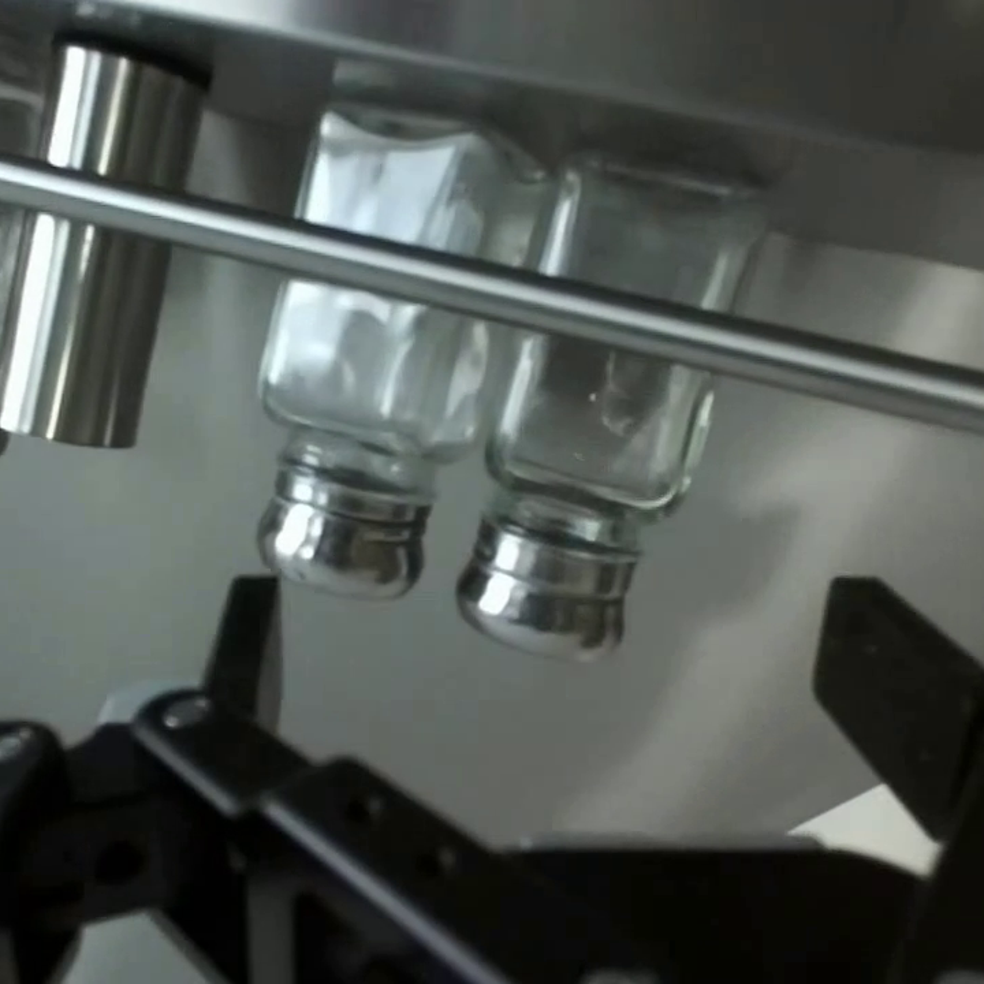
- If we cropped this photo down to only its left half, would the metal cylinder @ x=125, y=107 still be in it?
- yes
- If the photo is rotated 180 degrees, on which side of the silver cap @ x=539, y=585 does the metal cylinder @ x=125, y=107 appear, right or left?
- right
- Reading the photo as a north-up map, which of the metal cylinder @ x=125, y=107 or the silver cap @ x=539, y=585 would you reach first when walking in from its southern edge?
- the silver cap
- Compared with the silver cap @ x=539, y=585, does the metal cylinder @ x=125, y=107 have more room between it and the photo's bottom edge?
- yes
